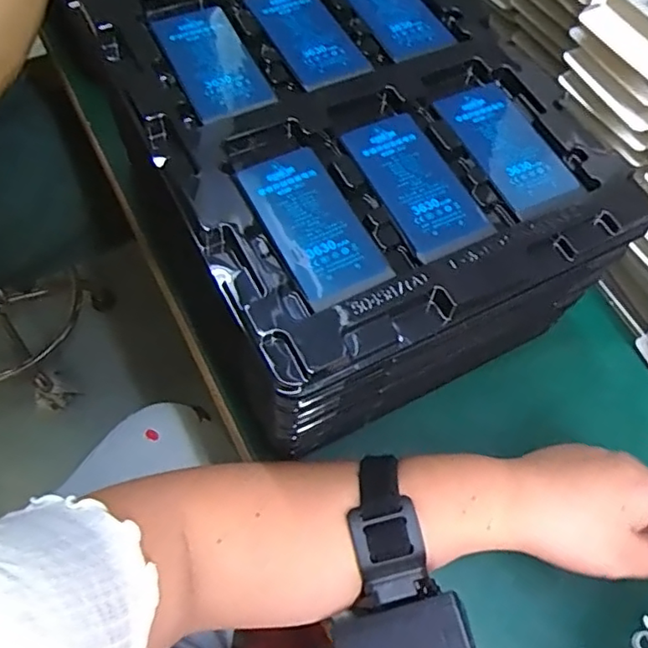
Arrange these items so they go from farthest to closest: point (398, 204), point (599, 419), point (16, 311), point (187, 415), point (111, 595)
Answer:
point (16, 311) > point (187, 415) > point (599, 419) > point (398, 204) > point (111, 595)

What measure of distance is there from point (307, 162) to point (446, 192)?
73mm

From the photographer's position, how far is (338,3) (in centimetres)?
35.6

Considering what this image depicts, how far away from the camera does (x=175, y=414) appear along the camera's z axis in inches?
25.54

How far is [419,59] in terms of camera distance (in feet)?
1.12

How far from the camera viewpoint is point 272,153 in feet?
0.99

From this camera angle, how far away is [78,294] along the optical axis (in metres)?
1.13

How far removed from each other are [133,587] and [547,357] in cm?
30.6

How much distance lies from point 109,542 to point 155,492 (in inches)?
1.67

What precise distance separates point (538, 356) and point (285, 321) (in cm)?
23.6

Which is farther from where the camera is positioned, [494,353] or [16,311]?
[16,311]

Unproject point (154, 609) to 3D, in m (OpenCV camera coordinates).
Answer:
(-0.076, 0.128, 0.262)

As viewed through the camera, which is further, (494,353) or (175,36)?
(494,353)

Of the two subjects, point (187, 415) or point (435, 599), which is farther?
point (187, 415)

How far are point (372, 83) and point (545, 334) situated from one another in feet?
0.71

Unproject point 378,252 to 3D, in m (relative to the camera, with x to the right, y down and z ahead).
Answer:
(0.026, -0.034, 0.279)

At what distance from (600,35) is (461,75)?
0.313 ft

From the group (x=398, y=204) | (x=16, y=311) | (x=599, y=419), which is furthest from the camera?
(x=16, y=311)

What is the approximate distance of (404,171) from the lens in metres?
0.30

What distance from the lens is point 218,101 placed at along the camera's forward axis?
1.028 feet

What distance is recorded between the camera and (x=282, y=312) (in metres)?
0.26

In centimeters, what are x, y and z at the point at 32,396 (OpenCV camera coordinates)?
(-54.9, 13.6, 109.7)

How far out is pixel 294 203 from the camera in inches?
11.33
